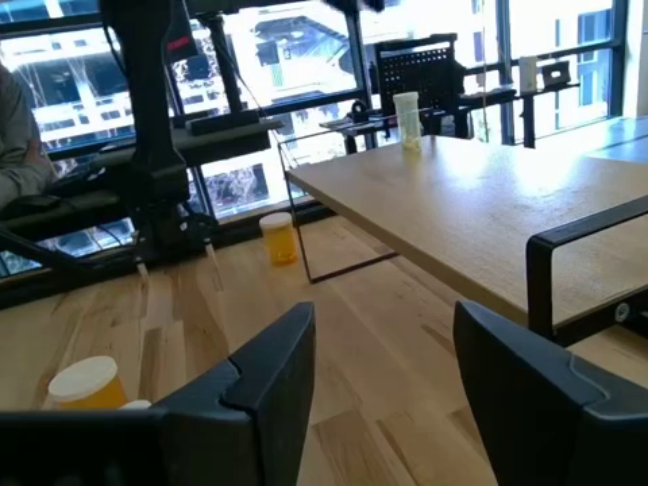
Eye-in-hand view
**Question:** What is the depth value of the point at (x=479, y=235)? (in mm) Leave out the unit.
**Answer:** 239

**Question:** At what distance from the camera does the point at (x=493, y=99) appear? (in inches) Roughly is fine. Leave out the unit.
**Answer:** 106

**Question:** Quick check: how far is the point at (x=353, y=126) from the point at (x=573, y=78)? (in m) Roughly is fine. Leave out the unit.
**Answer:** 1.47

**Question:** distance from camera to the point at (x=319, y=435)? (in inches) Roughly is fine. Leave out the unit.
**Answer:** 13

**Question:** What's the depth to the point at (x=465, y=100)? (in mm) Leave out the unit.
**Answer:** 2594

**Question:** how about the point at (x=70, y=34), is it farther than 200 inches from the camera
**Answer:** no

